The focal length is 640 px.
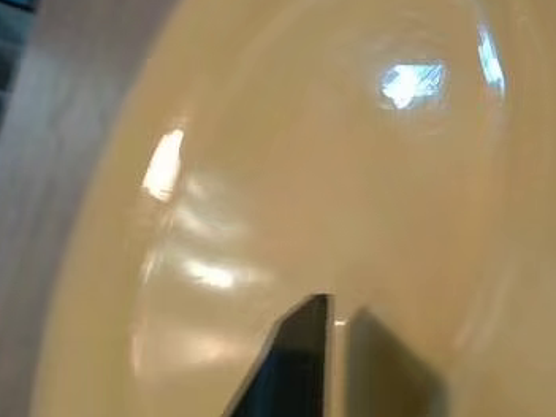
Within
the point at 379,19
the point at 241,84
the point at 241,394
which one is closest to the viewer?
the point at 241,394

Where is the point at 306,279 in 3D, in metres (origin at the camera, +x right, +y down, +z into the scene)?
(0.006, 0.015, 0.138)

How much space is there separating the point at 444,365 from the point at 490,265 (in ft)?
0.054

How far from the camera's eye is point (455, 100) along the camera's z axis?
0.366 ft

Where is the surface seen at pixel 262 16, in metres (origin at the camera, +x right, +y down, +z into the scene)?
(-0.004, -0.054, 0.183)

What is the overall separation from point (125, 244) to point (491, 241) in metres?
0.149

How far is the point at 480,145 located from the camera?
0.103m

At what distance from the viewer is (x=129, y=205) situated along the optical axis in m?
0.223

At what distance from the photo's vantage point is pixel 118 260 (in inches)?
8.61

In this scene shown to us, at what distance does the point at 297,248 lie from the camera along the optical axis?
0.476 ft

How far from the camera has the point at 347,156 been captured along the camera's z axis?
0.137m

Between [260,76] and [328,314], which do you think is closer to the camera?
[328,314]

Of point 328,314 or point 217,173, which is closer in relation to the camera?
point 328,314

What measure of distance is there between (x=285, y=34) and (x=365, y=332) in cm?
9.3

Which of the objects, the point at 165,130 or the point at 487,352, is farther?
the point at 165,130

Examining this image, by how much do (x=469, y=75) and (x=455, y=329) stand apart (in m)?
0.044

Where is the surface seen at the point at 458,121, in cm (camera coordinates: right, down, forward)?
(3.1, -1.5, 11.0)

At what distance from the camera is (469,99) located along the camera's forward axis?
0.355 feet

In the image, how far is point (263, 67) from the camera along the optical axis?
183 millimetres

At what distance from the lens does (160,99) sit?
8.18 inches

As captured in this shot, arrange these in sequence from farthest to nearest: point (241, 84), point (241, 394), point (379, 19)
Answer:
point (241, 84) → point (379, 19) → point (241, 394)

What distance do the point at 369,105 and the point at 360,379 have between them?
0.190ft
